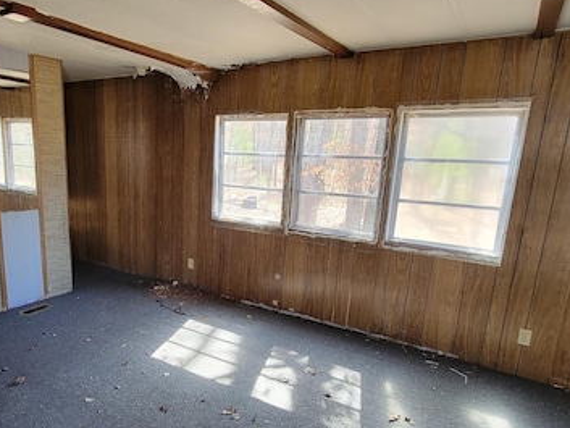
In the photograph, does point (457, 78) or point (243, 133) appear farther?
point (243, 133)

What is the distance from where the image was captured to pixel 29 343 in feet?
8.80

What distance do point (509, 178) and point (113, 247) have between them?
13.8ft

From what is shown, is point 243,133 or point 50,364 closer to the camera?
point 50,364

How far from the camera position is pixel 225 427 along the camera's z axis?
82.9 inches

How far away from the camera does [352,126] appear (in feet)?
11.5

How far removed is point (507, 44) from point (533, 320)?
192 cm

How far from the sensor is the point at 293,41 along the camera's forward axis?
10.0 feet

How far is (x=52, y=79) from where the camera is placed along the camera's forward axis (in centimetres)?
349

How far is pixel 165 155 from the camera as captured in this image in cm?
424

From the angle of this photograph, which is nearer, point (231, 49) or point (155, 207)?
point (231, 49)

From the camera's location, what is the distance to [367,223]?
140 inches

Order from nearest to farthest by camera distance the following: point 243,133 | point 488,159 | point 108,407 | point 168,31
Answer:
point 108,407, point 168,31, point 488,159, point 243,133

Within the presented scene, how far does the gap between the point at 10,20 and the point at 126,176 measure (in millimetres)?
2304

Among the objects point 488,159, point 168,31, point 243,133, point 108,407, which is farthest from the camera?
point 243,133

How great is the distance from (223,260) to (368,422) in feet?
7.36

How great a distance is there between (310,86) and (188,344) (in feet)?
8.09

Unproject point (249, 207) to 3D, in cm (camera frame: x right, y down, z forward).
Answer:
(-42, -6, 401)

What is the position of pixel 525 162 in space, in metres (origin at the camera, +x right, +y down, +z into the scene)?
(1.57, -0.33, 3.05)

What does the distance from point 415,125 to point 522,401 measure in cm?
207

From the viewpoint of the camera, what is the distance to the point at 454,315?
329cm

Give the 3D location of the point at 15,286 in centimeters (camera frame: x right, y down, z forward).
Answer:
(-267, 71, 329)

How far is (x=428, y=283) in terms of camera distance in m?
3.34
